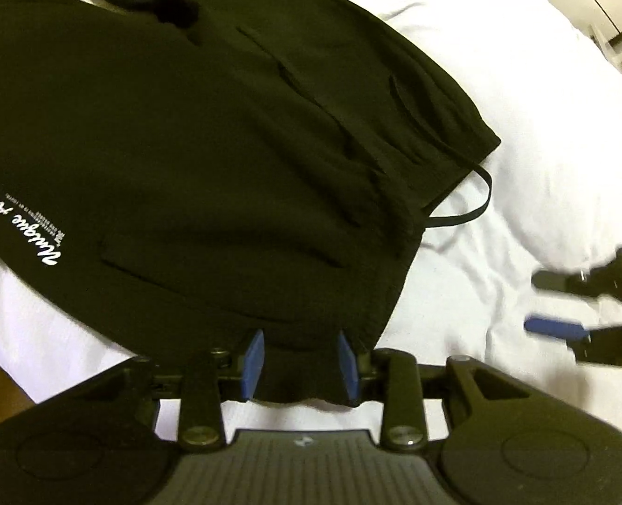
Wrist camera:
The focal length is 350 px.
[request] Let me know the depth of pixel (157, 353).
A) 10.4 cm
B) 20.5 cm
[reply] B
[request] Let me know the depth of pixel (243, 181).
A) 35.4 cm
B) 24.1 cm
[reply] B
[request] Let me know the depth of pixel (417, 133).
A) 7.0 cm
B) 14.6 cm
C) 30.7 cm
D) 3.3 cm
[reply] C
[request] Let me know the depth of pixel (131, 327).
A) 9.8 cm
B) 20.3 cm
[reply] B
[request] Let me know the depth of pixel (197, 51).
A) 11.4 cm
B) 23.8 cm
[reply] B
[request] Let me know the depth of pixel (134, 253).
A) 60.6 cm
B) 21.1 cm
C) 35.8 cm
D) 12.4 cm
[reply] B
